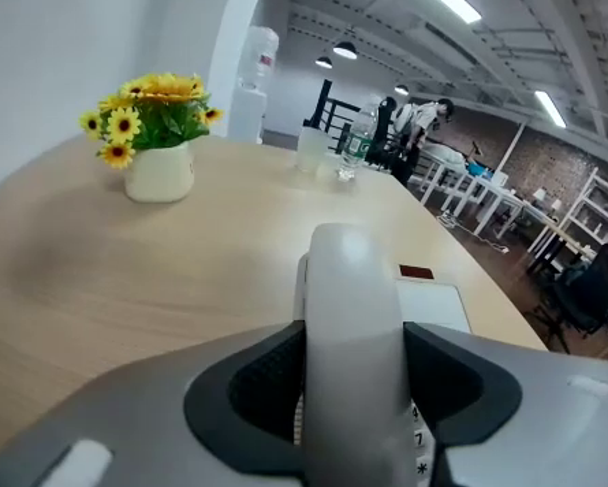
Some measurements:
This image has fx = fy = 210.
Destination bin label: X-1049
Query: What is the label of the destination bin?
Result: X-1049
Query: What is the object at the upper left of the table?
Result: It is a white pot of yellow flowers with green leaves.
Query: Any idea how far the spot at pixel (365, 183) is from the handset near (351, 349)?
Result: approximately 53.7 cm
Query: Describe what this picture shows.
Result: A gripper is at a telephone handset on a light wooden table with potted flowers and a plastic bottle, while a person stands by white tables in the large room behind.
